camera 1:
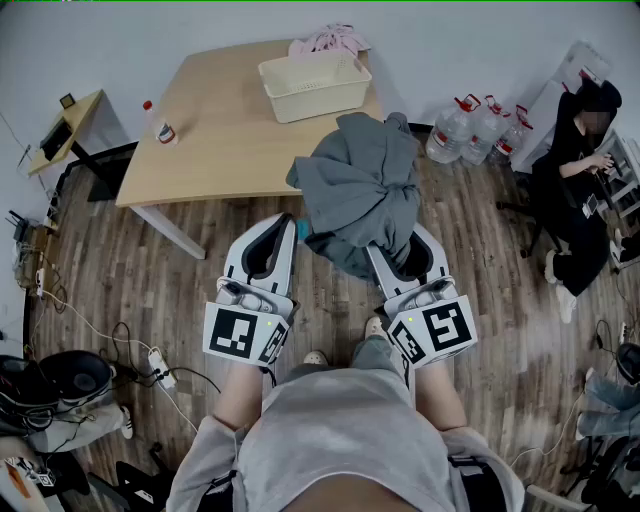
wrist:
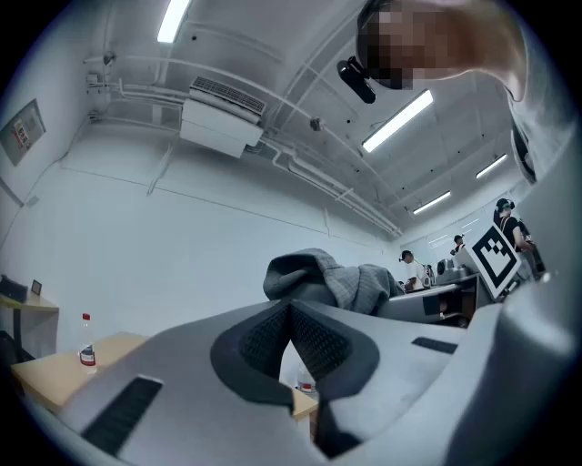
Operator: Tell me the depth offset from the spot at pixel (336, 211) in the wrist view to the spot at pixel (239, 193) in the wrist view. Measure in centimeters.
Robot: around -125cm
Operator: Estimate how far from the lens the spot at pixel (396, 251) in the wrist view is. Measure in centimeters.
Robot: around 439cm
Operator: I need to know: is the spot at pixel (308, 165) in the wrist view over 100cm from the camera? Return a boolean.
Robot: true
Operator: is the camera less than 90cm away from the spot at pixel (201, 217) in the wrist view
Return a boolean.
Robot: false
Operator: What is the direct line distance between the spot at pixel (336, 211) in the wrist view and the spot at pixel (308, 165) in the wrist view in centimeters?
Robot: around 148cm
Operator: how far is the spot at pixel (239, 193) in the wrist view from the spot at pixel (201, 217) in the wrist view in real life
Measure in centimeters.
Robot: around 61cm
